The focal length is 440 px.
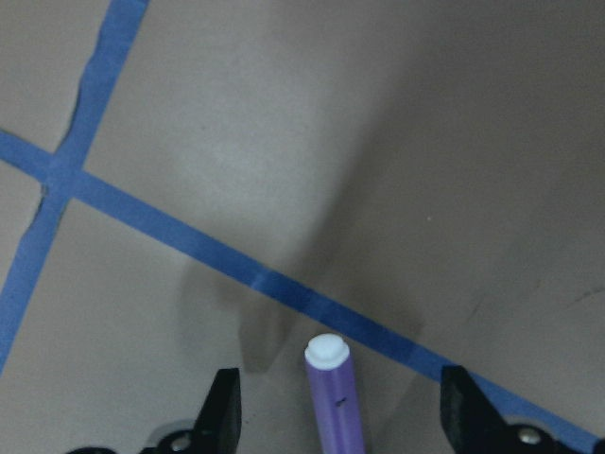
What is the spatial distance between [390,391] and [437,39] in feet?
0.398

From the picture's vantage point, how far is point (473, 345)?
156 mm

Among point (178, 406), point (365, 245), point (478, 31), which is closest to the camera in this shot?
point (478, 31)

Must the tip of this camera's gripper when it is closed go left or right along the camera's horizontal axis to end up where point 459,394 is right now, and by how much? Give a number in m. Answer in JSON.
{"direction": "right", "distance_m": 0.034}

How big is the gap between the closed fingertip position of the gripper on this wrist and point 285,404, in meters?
0.023

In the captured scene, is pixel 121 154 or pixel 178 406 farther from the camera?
pixel 178 406

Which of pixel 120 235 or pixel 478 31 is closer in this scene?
pixel 478 31

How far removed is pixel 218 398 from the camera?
129 mm

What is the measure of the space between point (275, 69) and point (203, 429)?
4.01 inches

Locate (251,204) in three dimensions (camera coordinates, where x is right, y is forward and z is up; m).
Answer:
(-0.017, 0.143, 0.008)

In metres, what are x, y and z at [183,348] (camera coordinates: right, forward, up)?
(-0.044, 0.160, -0.044)

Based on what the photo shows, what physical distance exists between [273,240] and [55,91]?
81mm

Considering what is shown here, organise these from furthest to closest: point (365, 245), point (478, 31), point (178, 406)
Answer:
1. point (178, 406)
2. point (365, 245)
3. point (478, 31)

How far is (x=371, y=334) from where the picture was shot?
156mm

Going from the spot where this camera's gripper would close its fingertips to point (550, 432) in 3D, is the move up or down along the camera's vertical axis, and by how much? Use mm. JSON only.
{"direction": "down", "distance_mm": 21}

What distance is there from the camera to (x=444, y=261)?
0.147m

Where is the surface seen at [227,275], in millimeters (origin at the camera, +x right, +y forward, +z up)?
(-27, 151, -16)

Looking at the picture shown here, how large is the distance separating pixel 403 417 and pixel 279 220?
0.091 meters

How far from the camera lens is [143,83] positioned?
132mm

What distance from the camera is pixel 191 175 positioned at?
0.460ft

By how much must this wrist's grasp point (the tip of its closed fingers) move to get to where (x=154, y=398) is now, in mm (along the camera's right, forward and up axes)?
(-70, 6, -7)

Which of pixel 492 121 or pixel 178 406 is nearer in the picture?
pixel 492 121

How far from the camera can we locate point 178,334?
0.518ft

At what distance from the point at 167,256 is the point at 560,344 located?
141 millimetres

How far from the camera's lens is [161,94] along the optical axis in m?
0.133

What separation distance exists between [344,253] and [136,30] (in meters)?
0.093

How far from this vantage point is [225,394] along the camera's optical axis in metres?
0.131
